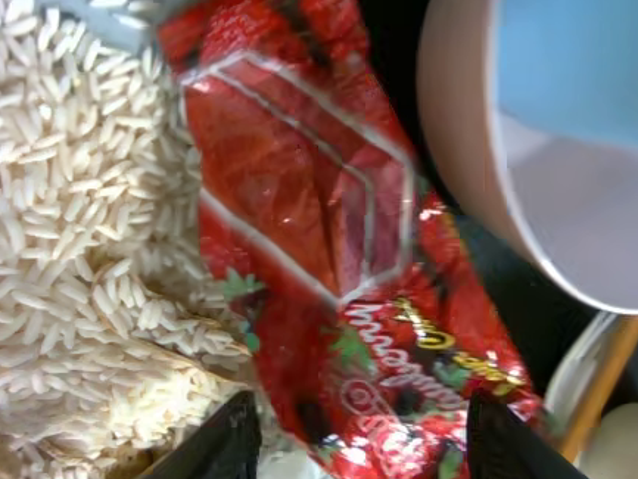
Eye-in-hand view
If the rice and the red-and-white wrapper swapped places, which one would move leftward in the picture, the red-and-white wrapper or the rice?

the red-and-white wrapper

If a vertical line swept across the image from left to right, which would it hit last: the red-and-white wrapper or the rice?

the red-and-white wrapper

